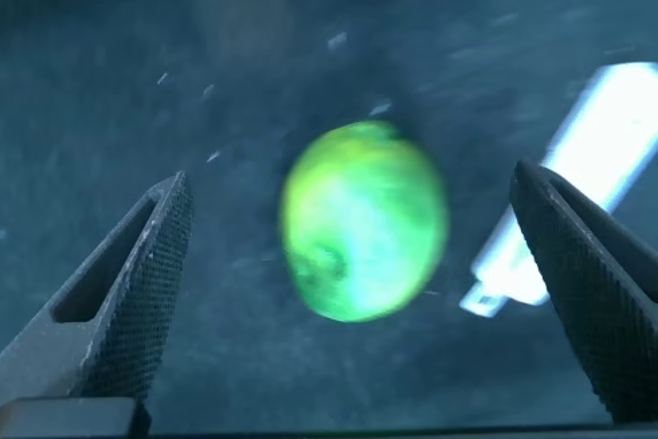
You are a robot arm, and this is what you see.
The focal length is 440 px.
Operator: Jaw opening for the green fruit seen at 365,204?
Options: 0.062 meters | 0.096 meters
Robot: 0.062 meters
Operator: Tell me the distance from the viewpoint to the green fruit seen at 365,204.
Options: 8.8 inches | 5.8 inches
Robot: 5.8 inches
